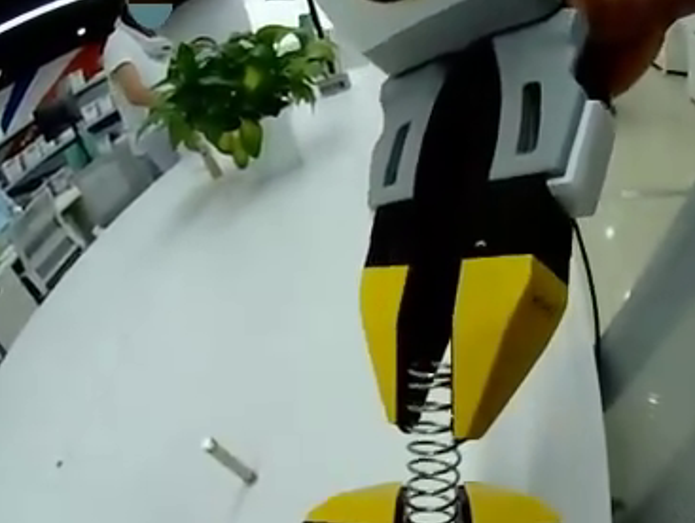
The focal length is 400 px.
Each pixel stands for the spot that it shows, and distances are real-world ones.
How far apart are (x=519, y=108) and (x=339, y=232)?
435 millimetres

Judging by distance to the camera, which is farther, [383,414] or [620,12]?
[383,414]

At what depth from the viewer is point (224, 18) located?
513.2cm

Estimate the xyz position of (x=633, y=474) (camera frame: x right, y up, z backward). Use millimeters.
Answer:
(197, -152, -201)

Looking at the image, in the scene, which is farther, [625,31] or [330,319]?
[330,319]

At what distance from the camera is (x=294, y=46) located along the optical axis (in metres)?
0.652

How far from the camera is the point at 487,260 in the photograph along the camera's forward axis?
92 mm

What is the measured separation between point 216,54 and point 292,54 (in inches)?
5.60

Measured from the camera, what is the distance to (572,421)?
227 millimetres

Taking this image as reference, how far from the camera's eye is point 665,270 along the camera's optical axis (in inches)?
8.01

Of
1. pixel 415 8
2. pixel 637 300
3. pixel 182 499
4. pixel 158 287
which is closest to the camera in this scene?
pixel 415 8

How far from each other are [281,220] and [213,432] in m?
0.361

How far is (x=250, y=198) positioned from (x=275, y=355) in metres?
0.441

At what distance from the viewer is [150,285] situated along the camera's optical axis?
629mm

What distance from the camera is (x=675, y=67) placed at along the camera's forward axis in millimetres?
2815

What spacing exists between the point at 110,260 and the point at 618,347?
0.971 metres

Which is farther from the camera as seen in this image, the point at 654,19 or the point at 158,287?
the point at 158,287

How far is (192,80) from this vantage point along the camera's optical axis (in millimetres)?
639

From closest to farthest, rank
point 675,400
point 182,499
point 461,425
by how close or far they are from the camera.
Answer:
point 461,425, point 675,400, point 182,499

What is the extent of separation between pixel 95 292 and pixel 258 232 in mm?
421

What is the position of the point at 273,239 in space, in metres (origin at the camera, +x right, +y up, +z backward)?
(-0.109, 0.032, -0.581)

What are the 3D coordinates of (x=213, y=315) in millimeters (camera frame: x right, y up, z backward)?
(-171, -63, -484)

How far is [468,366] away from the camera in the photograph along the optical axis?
8.9 cm
